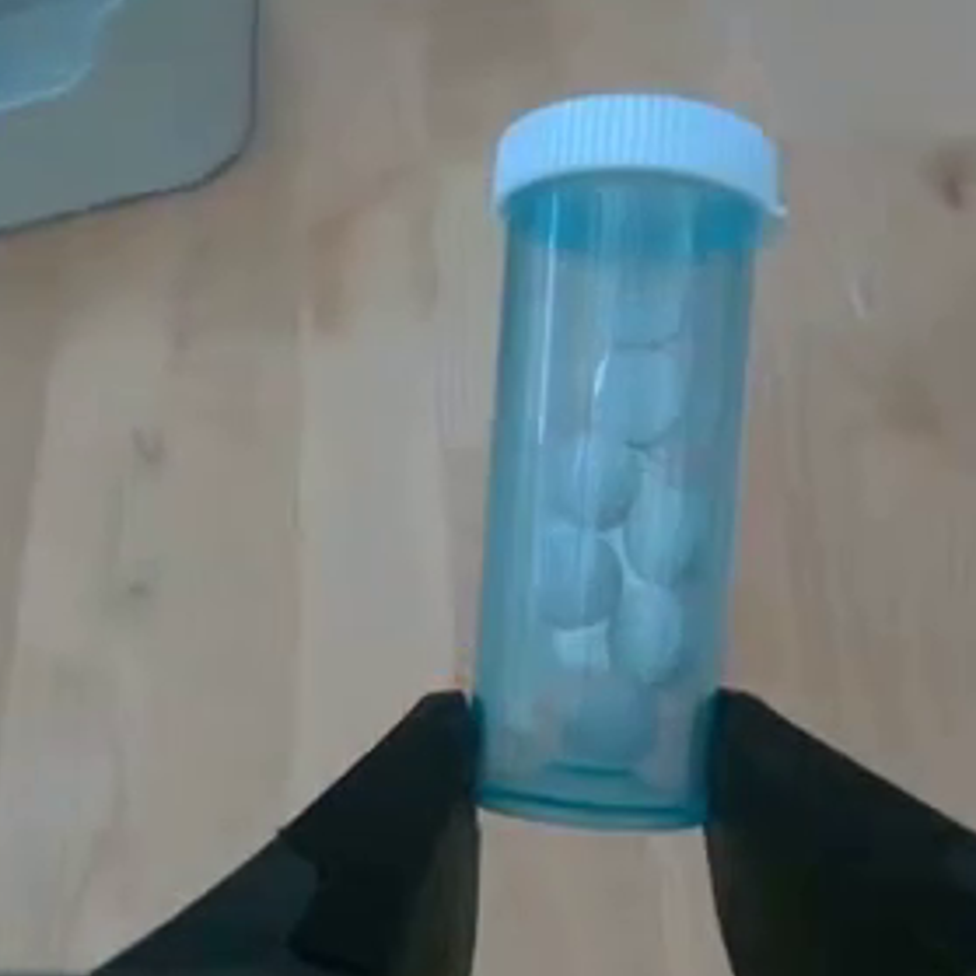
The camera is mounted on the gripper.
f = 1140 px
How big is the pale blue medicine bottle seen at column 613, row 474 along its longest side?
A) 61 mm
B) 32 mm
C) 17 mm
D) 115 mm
A) 61 mm
